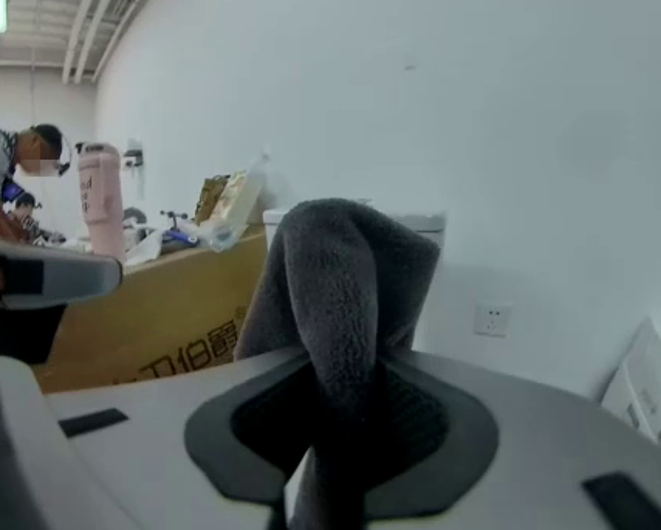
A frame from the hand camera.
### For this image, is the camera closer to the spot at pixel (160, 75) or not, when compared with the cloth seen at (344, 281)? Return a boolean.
False

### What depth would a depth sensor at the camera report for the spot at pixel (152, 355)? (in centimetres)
40.3 centimetres.

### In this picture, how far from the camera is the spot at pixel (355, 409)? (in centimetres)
8.9 centimetres.

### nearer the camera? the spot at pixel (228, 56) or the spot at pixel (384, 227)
The spot at pixel (384, 227).

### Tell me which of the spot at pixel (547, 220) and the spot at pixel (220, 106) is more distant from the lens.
The spot at pixel (220, 106).

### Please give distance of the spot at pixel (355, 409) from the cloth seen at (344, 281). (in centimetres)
5.3 centimetres.

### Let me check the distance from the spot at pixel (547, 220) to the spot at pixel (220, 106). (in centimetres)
110.5 centimetres.

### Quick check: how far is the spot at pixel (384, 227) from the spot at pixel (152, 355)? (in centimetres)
52.5 centimetres.

